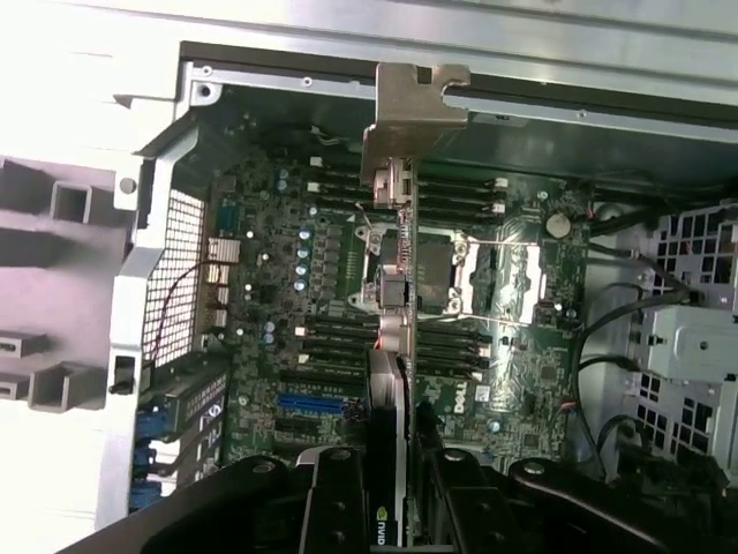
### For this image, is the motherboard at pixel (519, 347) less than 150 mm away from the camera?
no

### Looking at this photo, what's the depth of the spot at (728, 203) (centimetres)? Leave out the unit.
32.0

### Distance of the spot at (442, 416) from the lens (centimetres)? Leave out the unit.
37.8

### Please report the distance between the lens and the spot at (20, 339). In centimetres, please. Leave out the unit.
36.5

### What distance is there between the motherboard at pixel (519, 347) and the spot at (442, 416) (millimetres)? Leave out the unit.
85

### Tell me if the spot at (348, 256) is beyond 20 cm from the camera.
yes

